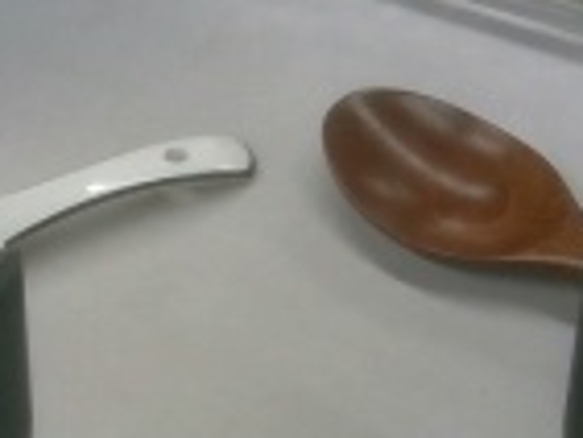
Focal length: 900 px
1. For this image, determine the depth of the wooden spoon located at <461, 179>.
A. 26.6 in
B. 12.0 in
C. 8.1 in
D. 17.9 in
C.
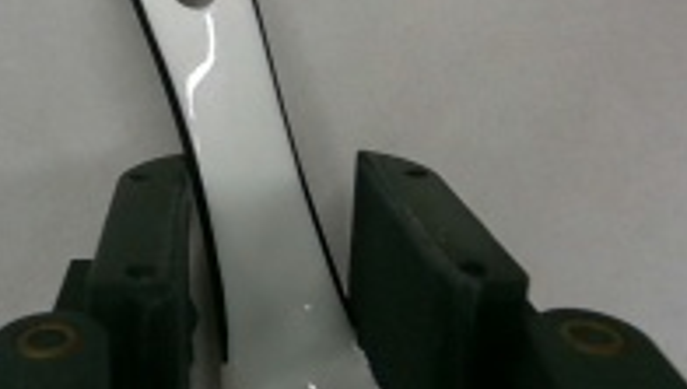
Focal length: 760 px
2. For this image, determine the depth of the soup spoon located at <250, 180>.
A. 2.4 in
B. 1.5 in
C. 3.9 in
C.
